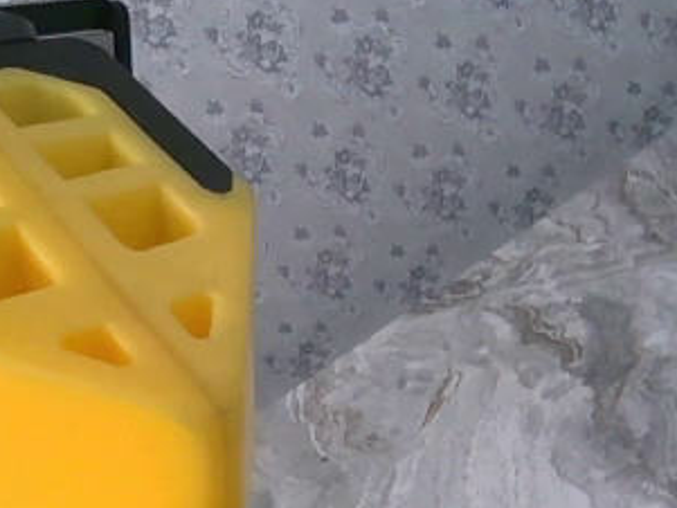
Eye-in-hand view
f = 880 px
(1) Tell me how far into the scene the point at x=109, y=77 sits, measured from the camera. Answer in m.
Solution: Looks like 0.116 m.
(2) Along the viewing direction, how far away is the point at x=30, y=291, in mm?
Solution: Around 87 mm.
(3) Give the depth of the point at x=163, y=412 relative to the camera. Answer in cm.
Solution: Around 7.4 cm.
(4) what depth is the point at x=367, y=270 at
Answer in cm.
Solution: 76.9 cm.
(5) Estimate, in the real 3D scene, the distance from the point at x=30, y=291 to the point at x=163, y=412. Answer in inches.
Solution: ~0.9 in
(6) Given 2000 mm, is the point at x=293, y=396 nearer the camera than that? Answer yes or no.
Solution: Yes
